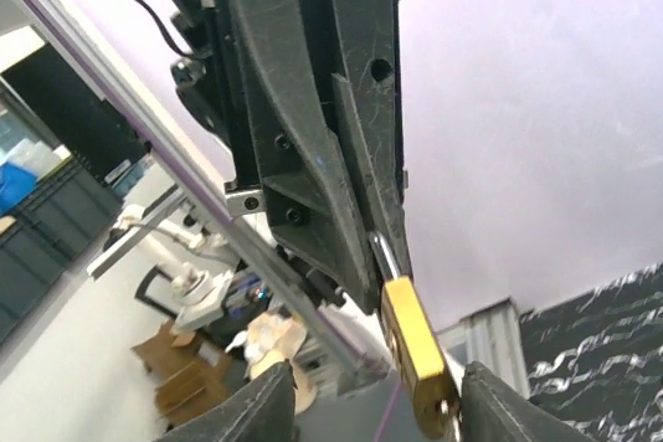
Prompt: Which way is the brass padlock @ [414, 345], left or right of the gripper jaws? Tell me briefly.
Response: With the gripper as reference, the brass padlock @ [414, 345] sits to the right.

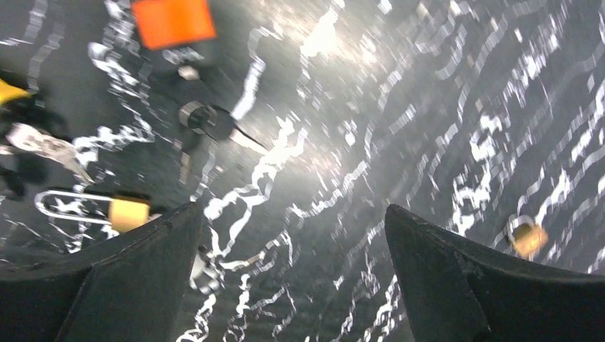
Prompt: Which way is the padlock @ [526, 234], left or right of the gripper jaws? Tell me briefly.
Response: With the gripper as reference, the padlock @ [526, 234] sits to the right.

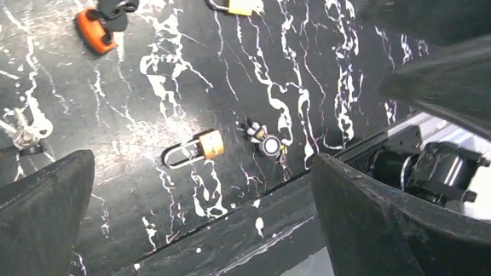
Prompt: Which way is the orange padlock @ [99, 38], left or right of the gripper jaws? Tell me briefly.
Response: With the gripper as reference, the orange padlock @ [99, 38] sits to the left.

